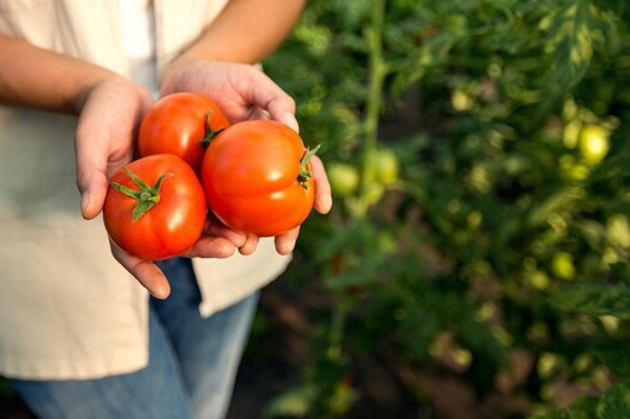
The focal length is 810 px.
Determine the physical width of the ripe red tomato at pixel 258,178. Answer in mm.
I'd put it at 82 millimeters.
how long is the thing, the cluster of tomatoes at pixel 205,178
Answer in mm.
That's around 151 millimeters.
